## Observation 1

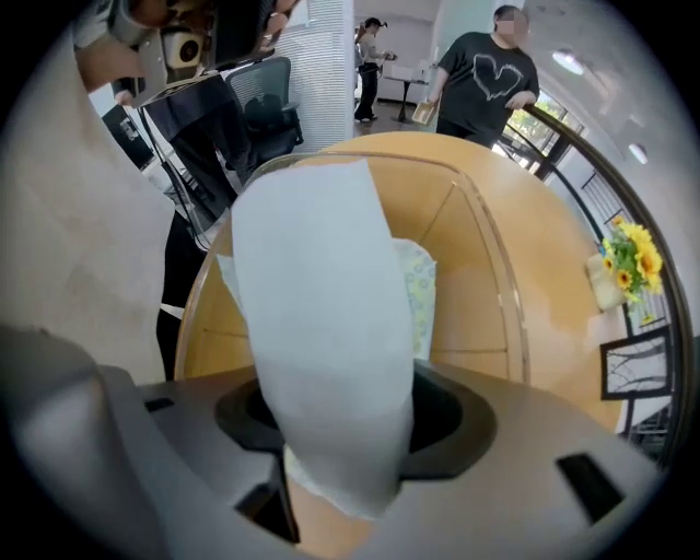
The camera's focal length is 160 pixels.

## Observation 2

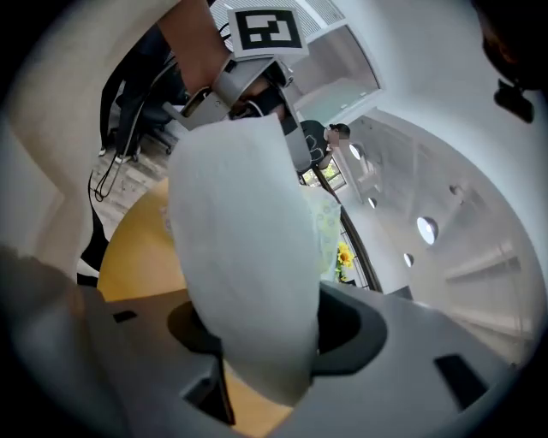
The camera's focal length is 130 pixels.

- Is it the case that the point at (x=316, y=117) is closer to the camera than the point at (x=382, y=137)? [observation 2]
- yes
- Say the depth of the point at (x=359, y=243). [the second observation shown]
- 80.4 cm from the camera.
